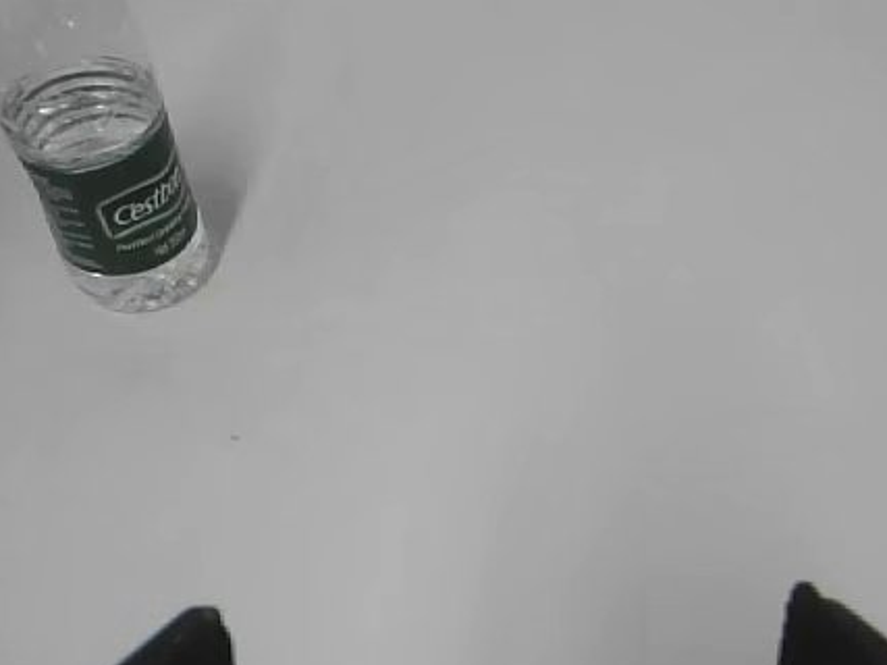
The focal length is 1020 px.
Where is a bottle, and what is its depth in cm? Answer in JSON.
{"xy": [98, 173], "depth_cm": 36.7}
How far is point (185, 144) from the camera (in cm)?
49.0
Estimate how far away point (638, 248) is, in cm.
45.5
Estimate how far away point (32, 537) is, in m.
0.366
